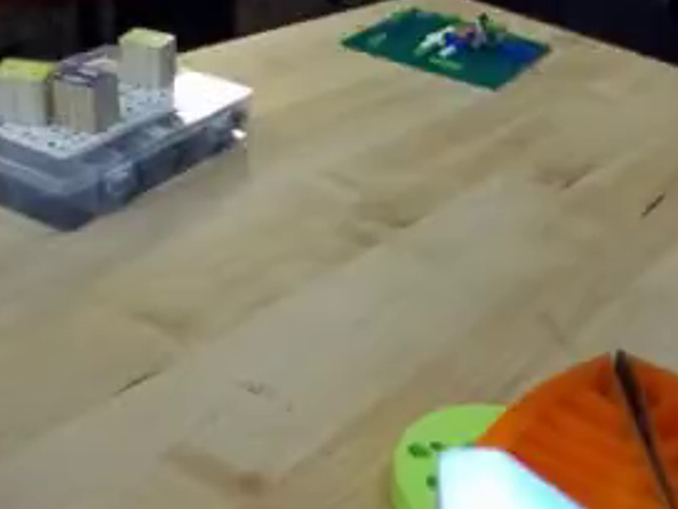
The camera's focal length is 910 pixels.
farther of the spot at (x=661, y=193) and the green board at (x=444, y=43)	the green board at (x=444, y=43)
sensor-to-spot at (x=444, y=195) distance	664 millimeters
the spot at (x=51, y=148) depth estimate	571 millimeters
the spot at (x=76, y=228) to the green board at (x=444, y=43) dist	532 millimeters
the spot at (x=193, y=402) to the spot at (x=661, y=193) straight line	435 millimeters
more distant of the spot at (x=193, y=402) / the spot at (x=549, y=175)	the spot at (x=549, y=175)
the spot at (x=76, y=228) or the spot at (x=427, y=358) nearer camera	the spot at (x=427, y=358)
